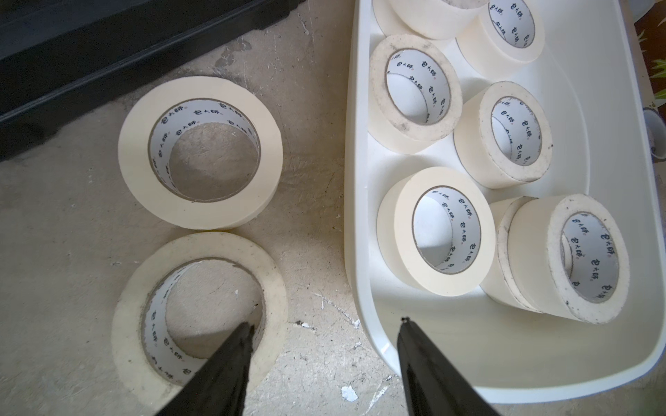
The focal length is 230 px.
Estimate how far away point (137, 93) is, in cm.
20.8
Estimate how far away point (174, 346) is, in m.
0.185
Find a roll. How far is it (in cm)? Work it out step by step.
Location: (435, 228)
Opposite edges: (378, 241), (493, 224)
Apparent span = √((493 - 378)² + (241 - 224)²) = 116 px
Real span ≈ 12.1 cm
Depth = focal length · real span / apparent span = 230 · 12.1 / 116 = 24.0 cm
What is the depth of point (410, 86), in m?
0.287
